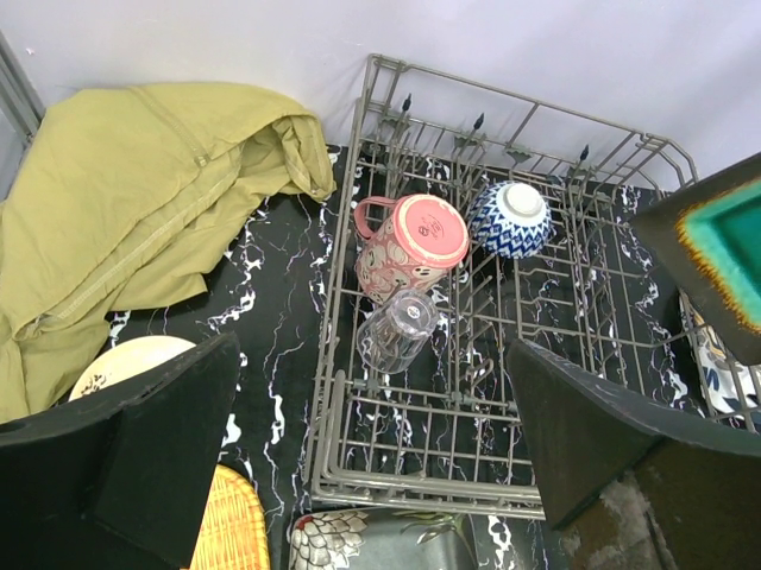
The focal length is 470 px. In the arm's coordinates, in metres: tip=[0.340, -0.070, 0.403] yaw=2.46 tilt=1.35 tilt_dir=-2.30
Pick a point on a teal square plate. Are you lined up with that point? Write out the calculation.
Teal square plate: pixel (702, 230)
Where the gripper would land if it went straight down: (290, 473)
Offset right in the image ≈ 0.260 m
Offset up in the image ≈ 0.146 m
Image right, in the arm's axes = (cos(yaw), sin(yaw)) = (cos(2.46), sin(2.46)) = (-0.777, 0.630)
Image up, in the arm's axes = (-sin(yaw), cos(yaw)) = (-0.630, -0.777)
Move = offset right · image right + offset up · image up = 0.260 · (-0.777, 0.630) + 0.146 · (-0.630, -0.777) = (-0.294, 0.050) m
Target = tip + move = (0.340, -0.070) + (-0.294, 0.050) = (0.046, -0.020) m
Length of the move = √((-0.294)² + 0.050²) = 0.298 m
Lined up (within 0.02 m)? 0.298 ≥ 0.02, so no
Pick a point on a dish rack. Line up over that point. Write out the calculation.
Dish rack: pixel (426, 438)
Where the gripper would land if it went straight down: (290, 473)
Offset right in the image ≈ 0.150 m
Offset up in the image ≈ 0.045 m
Image right, in the arm's axes = (cos(yaw), sin(yaw)) = (cos(2.46), sin(2.46)) = (-0.777, 0.630)
Image up, in the arm's axes = (-sin(yaw), cos(yaw)) = (-0.630, -0.777)
Move = offset right · image right + offset up · image up = 0.150 · (-0.777, 0.630) + 0.045 · (-0.630, -0.777) = (-0.145, 0.060) m
Target = tip + move = (0.340, -0.070) + (-0.145, 0.060) = (0.195, -0.010) m
Length of the move = √((-0.145)² + 0.060²) = 0.157 m
Lined up before moving (within 0.02 m)? 0.157 ≥ 0.02, so no
